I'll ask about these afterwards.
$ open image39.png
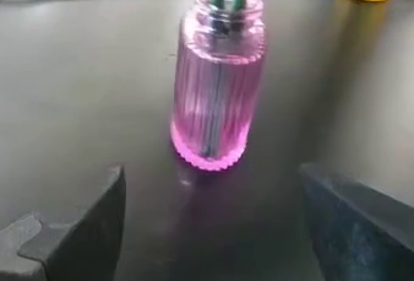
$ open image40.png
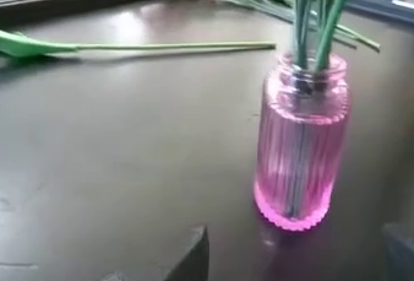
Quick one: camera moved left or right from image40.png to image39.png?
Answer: Right.
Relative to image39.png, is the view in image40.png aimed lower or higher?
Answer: Higher.
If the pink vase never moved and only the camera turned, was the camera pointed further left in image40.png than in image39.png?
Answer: Yes.
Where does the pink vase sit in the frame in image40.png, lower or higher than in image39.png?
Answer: Lower.
